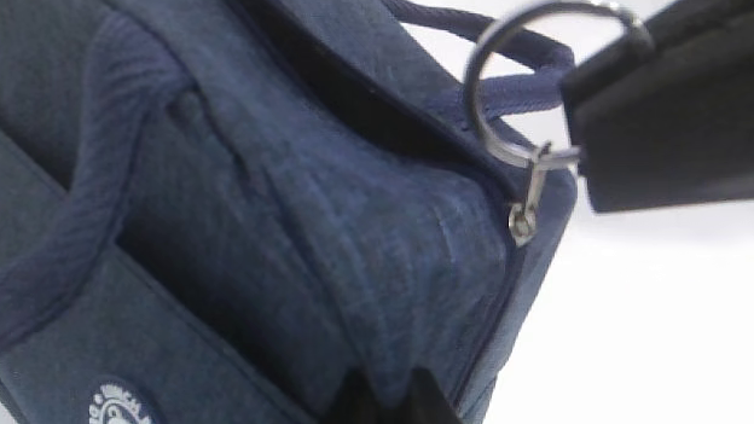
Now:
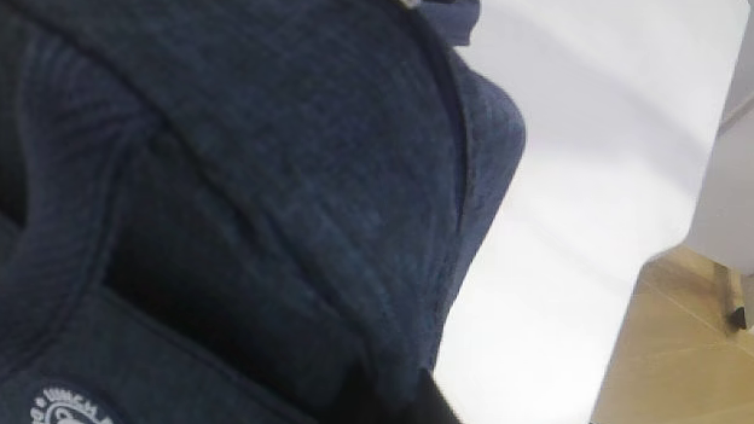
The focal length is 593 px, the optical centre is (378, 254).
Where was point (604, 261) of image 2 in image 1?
[742, 349]
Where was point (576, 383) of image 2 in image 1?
out of view
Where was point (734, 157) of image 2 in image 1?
out of view
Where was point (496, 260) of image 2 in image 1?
[619, 351]
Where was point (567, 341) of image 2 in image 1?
out of view
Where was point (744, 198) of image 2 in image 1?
out of view
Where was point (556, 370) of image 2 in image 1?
out of view
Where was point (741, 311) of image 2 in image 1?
out of view
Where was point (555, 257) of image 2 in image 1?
[685, 347]
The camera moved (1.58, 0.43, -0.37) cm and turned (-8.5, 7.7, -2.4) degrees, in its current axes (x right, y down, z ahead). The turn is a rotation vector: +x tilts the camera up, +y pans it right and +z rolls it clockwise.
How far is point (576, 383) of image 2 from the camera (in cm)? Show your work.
In image 1: out of view, so can't triangulate
Depth by eye ≈ 33.1 cm
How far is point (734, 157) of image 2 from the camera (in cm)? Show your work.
In image 1: out of view, so can't triangulate
Depth by eye ≈ 115.8 cm
